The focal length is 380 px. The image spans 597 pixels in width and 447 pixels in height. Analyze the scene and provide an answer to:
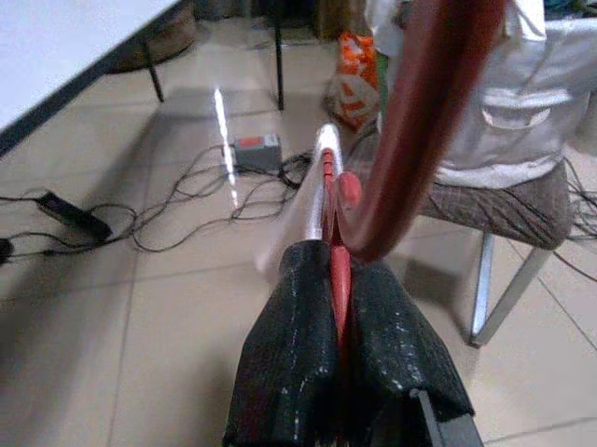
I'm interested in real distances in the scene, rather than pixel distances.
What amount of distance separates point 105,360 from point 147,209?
461 mm

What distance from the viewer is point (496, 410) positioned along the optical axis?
0.779 m

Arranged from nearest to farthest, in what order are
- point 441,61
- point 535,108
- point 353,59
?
point 441,61 → point 535,108 → point 353,59

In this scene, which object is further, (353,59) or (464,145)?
(353,59)

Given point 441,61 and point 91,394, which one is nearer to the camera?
point 441,61

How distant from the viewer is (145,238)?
105.9cm

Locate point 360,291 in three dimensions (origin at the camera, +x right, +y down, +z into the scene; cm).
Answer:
(1.1, 1.2, 6.8)

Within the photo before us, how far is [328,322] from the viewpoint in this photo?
0.062m

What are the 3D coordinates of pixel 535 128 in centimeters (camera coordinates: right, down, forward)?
(37.9, -15.5, 60.1)

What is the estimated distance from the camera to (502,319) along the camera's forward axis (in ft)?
2.538

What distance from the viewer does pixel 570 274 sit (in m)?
1.008

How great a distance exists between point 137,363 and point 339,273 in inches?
35.16

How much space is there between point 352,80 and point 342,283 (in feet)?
4.460

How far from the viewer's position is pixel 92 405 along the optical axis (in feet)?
2.551

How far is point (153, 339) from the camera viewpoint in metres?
0.867

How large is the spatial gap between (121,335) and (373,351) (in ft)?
3.107

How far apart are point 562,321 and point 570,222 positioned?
43.0cm

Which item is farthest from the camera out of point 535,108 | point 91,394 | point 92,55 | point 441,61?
point 91,394

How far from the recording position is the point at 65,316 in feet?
2.958

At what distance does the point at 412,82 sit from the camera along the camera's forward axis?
4.6cm

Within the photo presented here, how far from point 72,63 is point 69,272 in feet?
2.546

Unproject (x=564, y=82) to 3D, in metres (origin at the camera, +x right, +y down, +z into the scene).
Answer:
(0.385, -0.207, 0.544)
